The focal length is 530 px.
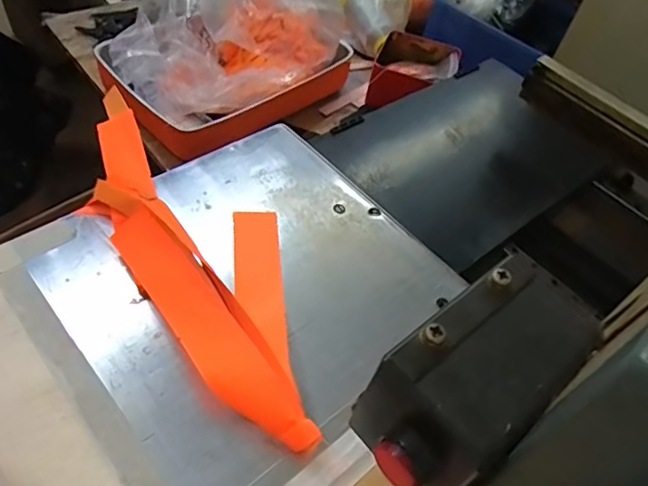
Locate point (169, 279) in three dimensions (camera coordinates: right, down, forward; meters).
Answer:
(-0.099, 0.024, 0.340)

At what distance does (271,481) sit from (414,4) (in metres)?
0.685

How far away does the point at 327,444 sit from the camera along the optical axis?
307mm

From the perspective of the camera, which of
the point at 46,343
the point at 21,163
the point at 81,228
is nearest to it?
the point at 46,343

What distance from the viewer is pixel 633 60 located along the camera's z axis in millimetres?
556

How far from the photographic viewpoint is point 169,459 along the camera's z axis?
0.293 meters

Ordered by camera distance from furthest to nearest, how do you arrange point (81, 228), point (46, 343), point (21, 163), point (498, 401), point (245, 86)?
point (21, 163)
point (245, 86)
point (81, 228)
point (46, 343)
point (498, 401)

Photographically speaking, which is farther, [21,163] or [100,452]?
[21,163]

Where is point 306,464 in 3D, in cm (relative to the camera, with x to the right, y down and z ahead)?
(-1.0, 12.4, 29.9)

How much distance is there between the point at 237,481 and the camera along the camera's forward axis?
0.290 m

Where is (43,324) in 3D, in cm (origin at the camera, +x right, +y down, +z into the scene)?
(-17.7, 5.1, 32.9)

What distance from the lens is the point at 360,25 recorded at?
737mm

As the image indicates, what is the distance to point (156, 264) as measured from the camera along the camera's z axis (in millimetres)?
348

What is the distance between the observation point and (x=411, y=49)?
70.3 centimetres

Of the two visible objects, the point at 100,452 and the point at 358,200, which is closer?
the point at 100,452

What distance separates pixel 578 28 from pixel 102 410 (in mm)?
560

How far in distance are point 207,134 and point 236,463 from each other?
1.169 feet

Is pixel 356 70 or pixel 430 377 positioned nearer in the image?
pixel 430 377

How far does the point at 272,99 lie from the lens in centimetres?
58.3

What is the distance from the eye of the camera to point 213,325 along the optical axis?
12.56 inches

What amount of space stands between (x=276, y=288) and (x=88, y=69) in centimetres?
46.8

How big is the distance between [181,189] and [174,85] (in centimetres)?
19.1

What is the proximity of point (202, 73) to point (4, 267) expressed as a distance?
32.2 centimetres
